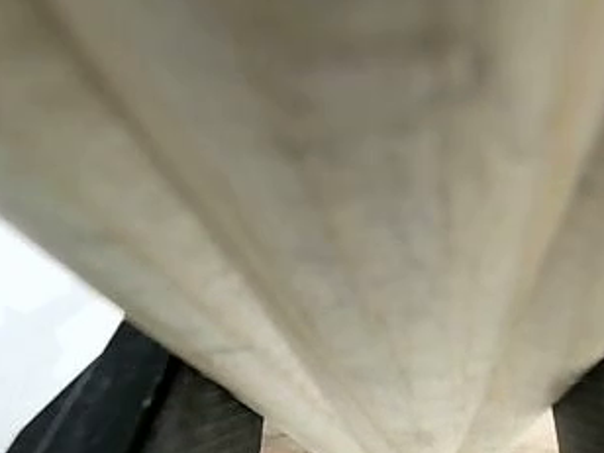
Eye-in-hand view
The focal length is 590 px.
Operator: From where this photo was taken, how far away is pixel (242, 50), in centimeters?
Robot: 3.8 centimeters
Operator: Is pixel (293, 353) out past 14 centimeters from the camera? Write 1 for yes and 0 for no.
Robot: 0
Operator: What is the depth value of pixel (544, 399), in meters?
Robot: 0.073 meters
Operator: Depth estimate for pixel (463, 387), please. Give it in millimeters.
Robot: 68 millimeters
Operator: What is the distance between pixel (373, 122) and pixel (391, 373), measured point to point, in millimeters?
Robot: 33 millimeters
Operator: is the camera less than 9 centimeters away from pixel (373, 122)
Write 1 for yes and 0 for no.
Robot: 1
